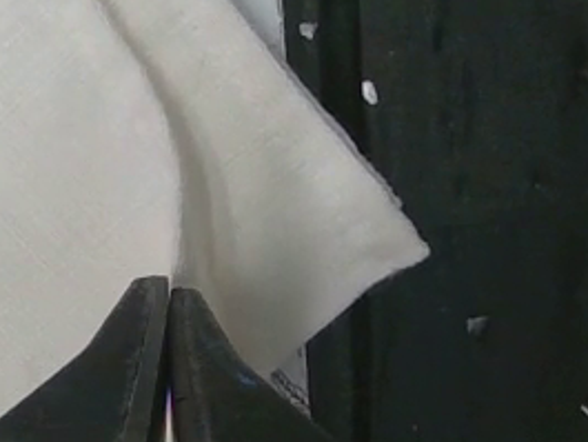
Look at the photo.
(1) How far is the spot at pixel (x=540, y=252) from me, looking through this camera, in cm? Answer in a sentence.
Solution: Along the camera's viewing axis, the spot at pixel (x=540, y=252) is 17.4 centimeters out.
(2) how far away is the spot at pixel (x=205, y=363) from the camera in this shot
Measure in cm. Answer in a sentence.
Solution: The distance between the lens and the spot at pixel (x=205, y=363) is 10.4 centimeters.
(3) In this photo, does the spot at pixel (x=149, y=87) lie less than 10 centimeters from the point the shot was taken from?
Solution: No
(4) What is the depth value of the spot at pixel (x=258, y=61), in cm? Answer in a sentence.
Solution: Measured from the camera, the spot at pixel (x=258, y=61) is 15.6 centimeters away.
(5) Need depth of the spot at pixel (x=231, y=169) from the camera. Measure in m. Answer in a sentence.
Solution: The spot at pixel (x=231, y=169) has a depth from the camera of 0.163 meters.
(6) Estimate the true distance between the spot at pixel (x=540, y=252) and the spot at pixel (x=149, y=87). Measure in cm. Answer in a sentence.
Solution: The 3D distance between the spot at pixel (x=540, y=252) and the spot at pixel (x=149, y=87) comes to 8.1 centimeters.
